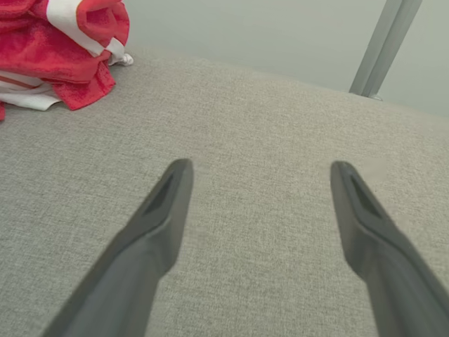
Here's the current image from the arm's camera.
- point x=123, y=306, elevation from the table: 5.1 in
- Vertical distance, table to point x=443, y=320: 5.5 in
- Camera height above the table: 7.7 in
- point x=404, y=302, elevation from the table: 5.4 in
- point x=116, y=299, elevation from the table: 5.1 in
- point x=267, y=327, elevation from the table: 0.0 in
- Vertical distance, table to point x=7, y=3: 3.0 in
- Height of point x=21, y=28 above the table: 2.3 in
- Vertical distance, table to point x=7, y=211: 0.0 in
